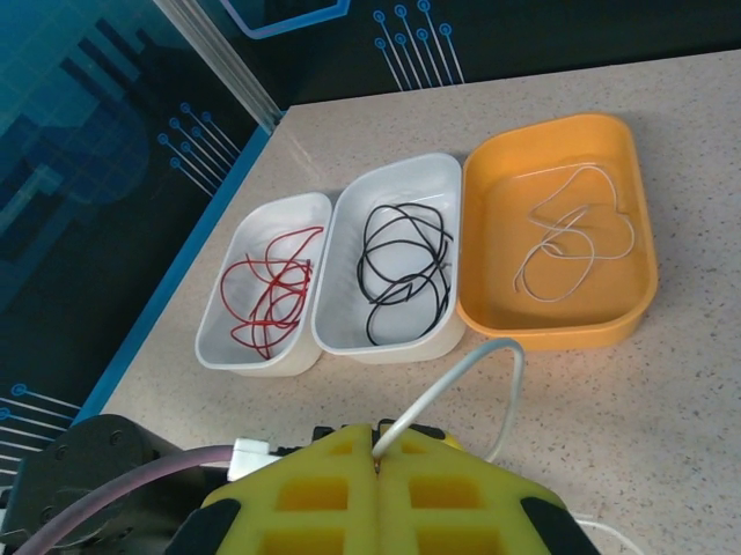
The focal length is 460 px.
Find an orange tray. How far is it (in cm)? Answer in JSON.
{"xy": [505, 178], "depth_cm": 52.6}
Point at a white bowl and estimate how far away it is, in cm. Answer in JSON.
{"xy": [290, 214], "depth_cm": 64.2}
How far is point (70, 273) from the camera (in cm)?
68.6
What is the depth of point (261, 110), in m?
0.91
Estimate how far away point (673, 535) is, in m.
0.31
